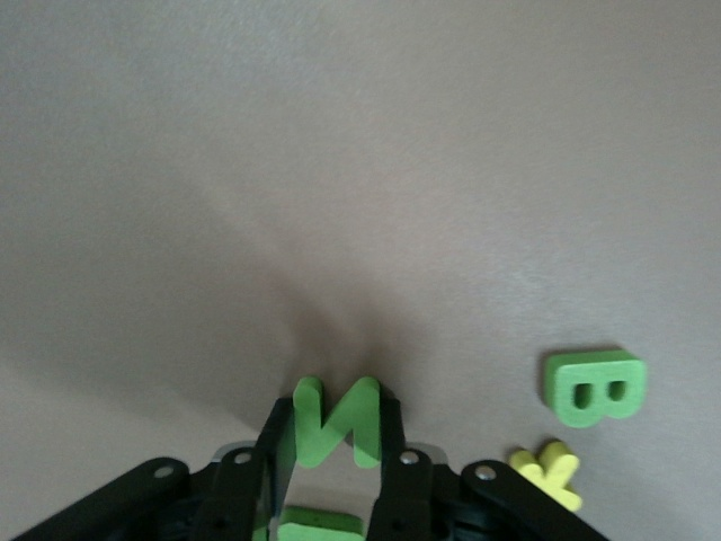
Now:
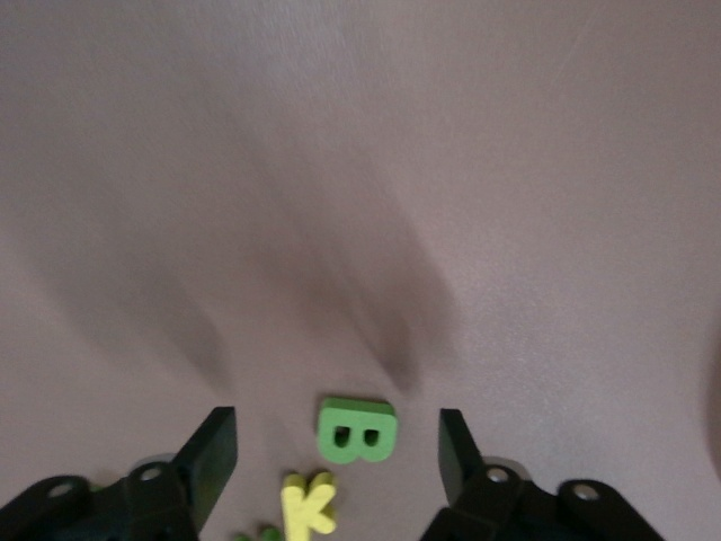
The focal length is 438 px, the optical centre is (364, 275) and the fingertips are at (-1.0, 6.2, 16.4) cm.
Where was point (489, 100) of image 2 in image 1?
out of view
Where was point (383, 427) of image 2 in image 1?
[629, 375]
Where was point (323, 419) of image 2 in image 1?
[559, 380]
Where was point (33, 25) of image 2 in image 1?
out of view
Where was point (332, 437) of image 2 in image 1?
[572, 399]
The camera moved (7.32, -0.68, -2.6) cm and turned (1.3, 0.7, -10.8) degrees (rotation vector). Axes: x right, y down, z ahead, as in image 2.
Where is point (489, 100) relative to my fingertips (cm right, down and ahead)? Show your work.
Match in image 1: out of view, so can't triangulate
Depth by eye ≈ 15.8 cm
Right of the camera = (x - centre x) · depth / focal length = (489 - 364) · 15.8 / 438 = 4.5 cm
Down from the camera = (y - centre y) · depth / focal length = (100 - 275) · 15.8 / 438 = -6.3 cm
From the fingertips = (right, down, depth) - fingertips = (4.5, -6.3, 15.8) - (-1.0, 6.2, 16.4) = (5.5, -12.5, -0.6) cm
Between the fingers? no
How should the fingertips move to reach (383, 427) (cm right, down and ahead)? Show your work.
Match in image 1: (629, 375)
Lens distortion: small
Corrected for the turn = (629, 375) rotated by (-1.3, -0.7, 10.8) degrees = (599, 432)
Shift in x = 599 - 383 = 216 px
Pixels from centre = 599 - 364 = 235 px
Depth = (focal length · move right - pixels from centre · move ahead) / shift = (438 · 7.32 - 235 · (-2.6)) / 216 = (3206.16 - (-611)) / 216 = 3817.16 / 216 = 17.7 cm
Right of the camera = (x - centre x) · depth / focal length = (383 - 364) · 17.7 / 438 = 0.8 cm
Down from the camera = (y - centre y) · depth / focal length = (427 - 275) · 17.7 / 438 = 6.1 cm
From the fingertips = (right, down, depth) - fingertips = (0.8, 6.1, 17.7) - (-1.0, 6.2, 16.4) = (1.8, -0.1, 1.3) cm
Between the fingers? maybe
